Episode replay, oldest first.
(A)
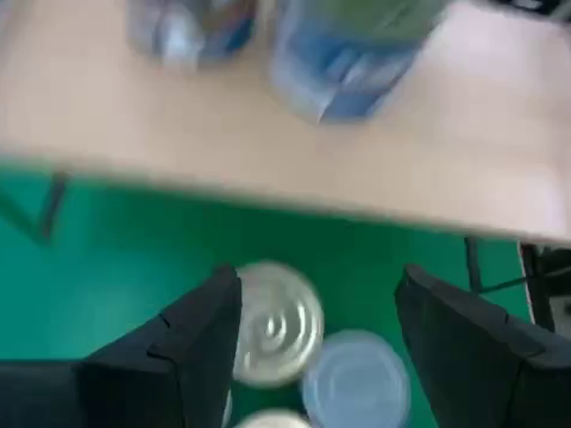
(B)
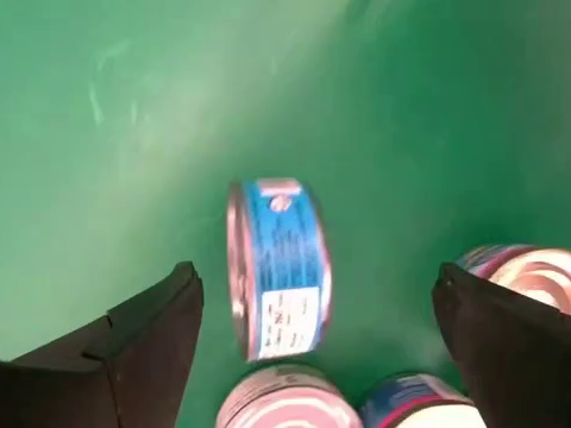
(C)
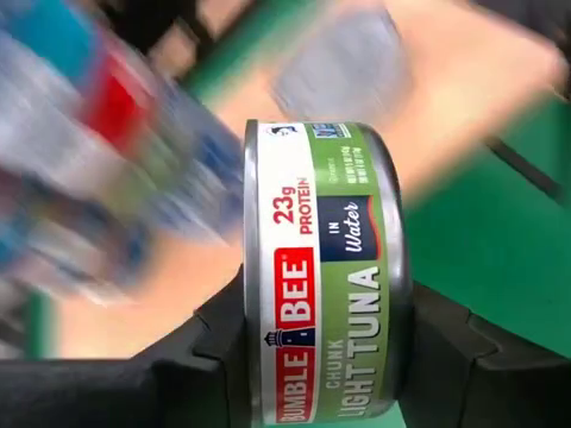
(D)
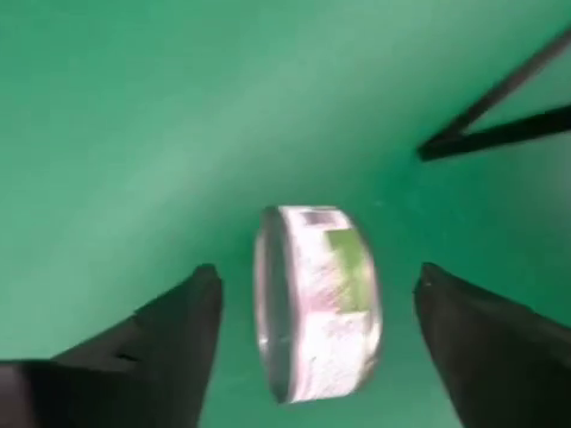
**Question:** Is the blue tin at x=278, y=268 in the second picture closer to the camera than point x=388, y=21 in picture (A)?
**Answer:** Yes.

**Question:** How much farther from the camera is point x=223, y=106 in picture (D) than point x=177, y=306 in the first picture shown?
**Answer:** 13.4 cm.

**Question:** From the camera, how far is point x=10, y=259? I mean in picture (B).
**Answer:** 20.7 cm.

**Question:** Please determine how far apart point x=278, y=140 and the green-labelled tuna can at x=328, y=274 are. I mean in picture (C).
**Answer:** 3.3 cm.

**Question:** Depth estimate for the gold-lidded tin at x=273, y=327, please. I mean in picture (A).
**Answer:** 29.0 cm.

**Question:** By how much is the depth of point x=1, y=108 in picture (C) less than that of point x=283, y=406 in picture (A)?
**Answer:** 15.3 cm.

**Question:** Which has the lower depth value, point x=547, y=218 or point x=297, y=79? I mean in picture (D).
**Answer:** Point x=297, y=79.

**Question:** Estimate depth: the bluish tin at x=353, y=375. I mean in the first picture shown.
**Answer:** 29.4 cm.

